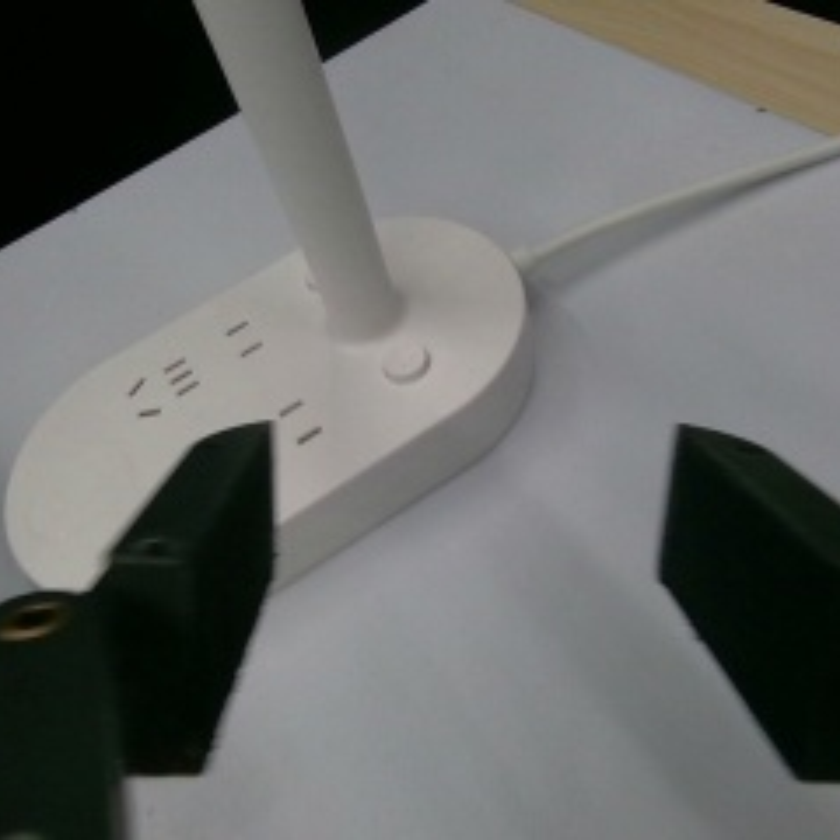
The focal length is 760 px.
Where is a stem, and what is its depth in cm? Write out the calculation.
Position in the image: (299, 166)
Opposite edges: (271, 174), (345, 143)
Size in pixels = sqrt((345 - 271)^2 + (174 - 143)^2) = 80 px
Actual size ≈ 2.1 cm
Depth = focal length * actual size / size in pixels = 760 * 2.1 / 80 = 19.9 cm
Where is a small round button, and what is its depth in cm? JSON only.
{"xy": [407, 362], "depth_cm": 23.4}
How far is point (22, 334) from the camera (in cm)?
34.3
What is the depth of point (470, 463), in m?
0.242
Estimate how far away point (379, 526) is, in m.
0.239
